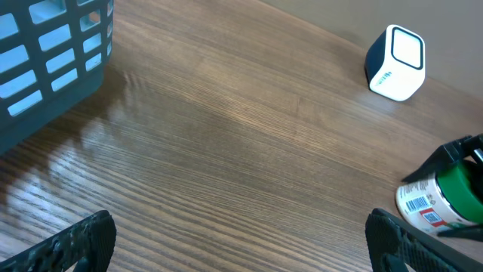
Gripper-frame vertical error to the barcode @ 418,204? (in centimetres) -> down: 12.9 centimeters
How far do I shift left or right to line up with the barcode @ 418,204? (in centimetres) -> right: 21.3 centimeters
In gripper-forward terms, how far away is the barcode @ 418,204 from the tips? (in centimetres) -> 15.6 centimeters
